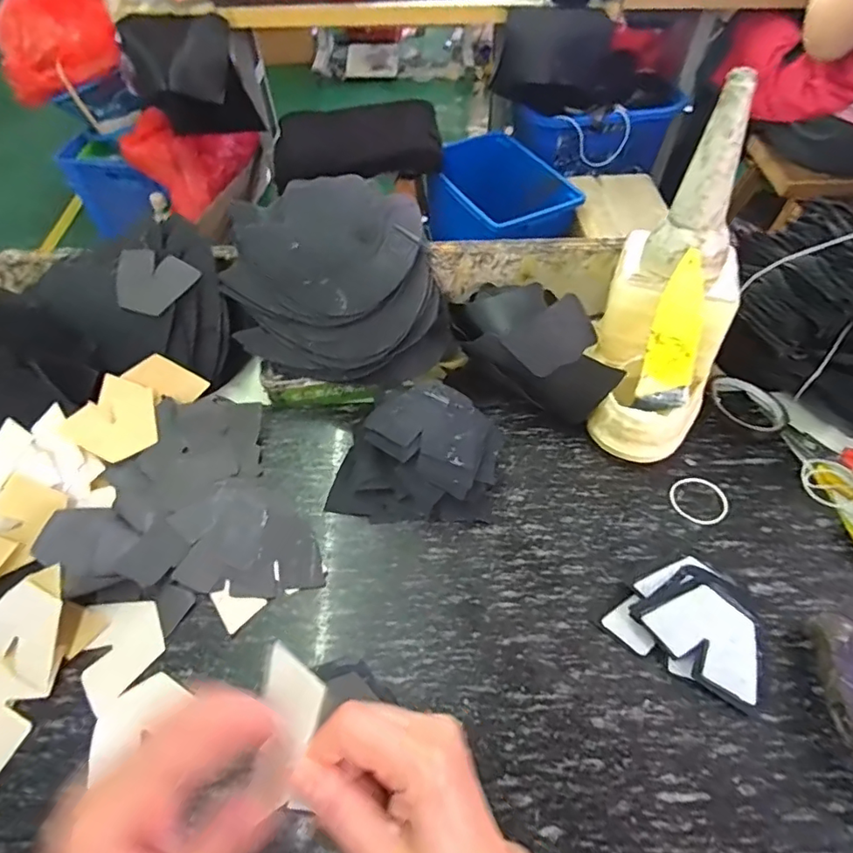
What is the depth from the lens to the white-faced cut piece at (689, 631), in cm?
39.8
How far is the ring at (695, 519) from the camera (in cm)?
47.4
